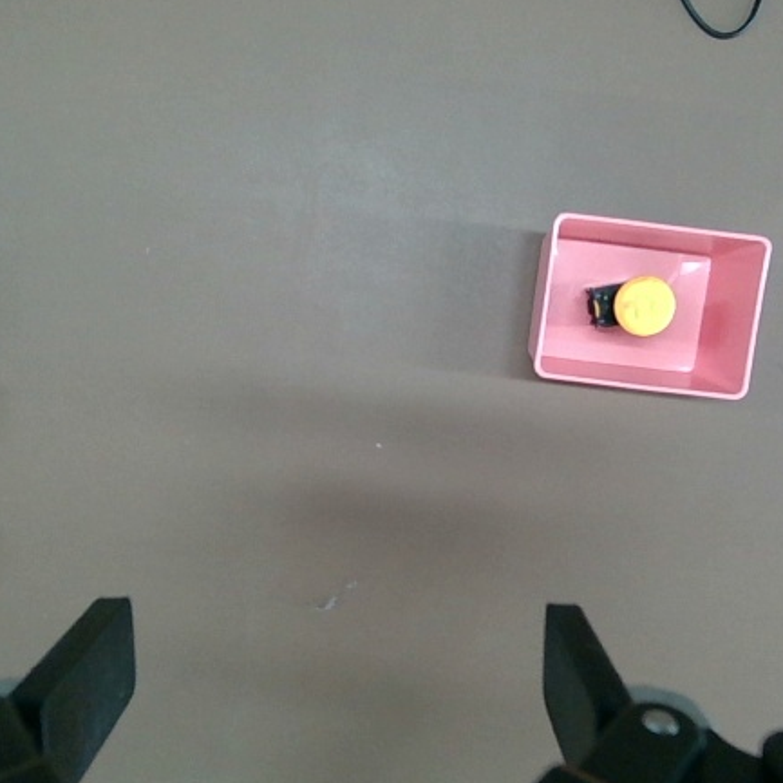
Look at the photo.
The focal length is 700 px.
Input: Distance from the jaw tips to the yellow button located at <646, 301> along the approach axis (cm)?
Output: Around 28.6 centimeters forward.
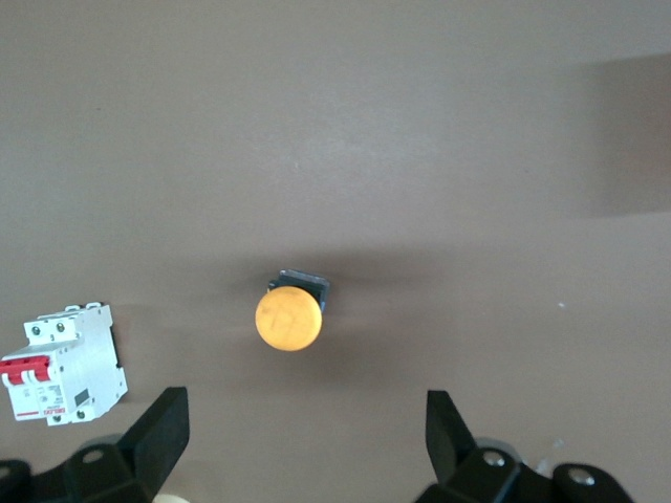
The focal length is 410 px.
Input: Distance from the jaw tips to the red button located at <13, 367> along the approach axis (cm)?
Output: Around 8.9 centimeters forward.
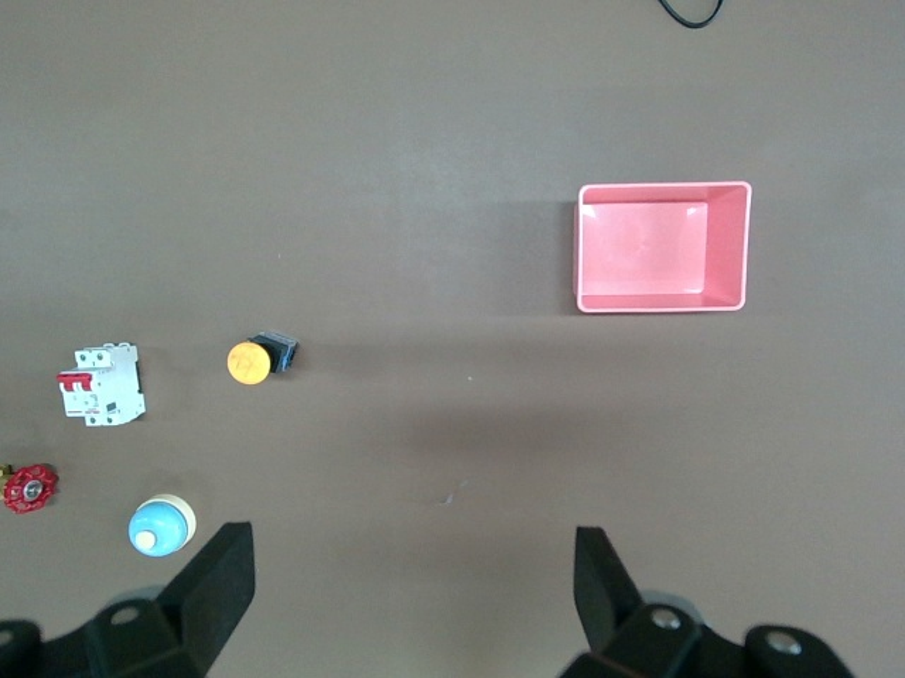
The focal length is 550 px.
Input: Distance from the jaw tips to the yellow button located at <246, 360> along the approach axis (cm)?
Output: Around 33.5 centimeters forward.
